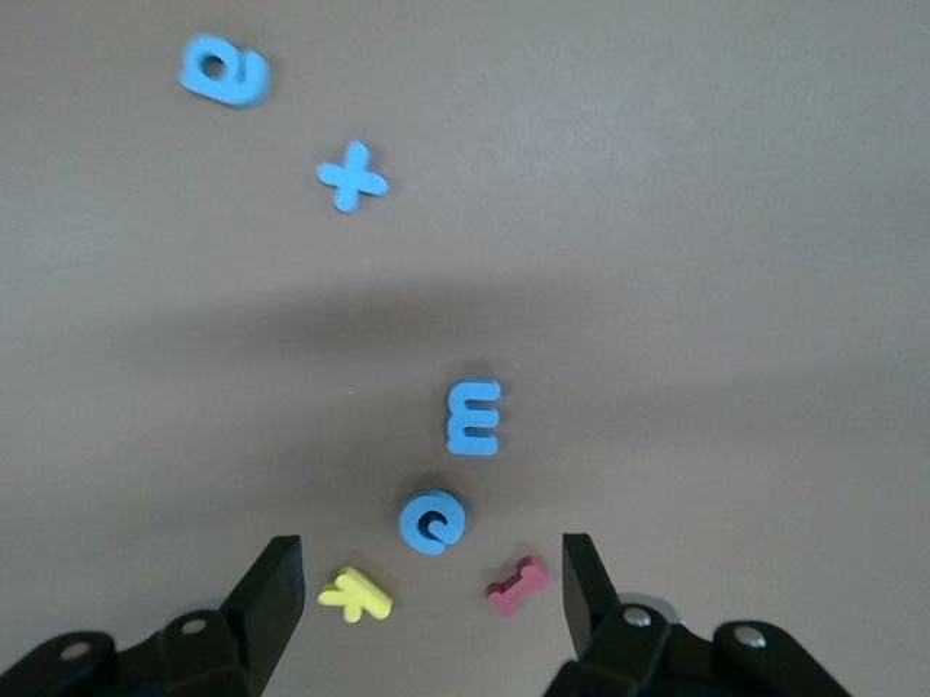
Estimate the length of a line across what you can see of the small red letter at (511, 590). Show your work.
Physical size ~ 3.5 cm
Endpoints: (493, 606), (543, 564)
Size in pixels = sqrt((543 - 493)**2 + (606 - 564)**2) = 65 px
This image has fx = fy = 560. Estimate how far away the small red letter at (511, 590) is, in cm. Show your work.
Depth = focal length * physical size / size in pixels = 560 * 3.5 / 65 = 30.2 cm
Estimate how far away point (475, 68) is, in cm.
24.1
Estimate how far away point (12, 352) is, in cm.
27.1
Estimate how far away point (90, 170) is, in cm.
25.2
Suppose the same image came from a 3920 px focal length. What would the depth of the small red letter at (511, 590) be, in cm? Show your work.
Depth = focal length * physical size / size in pixels = 3920 * 3.5 / 65 = 211.1 cm
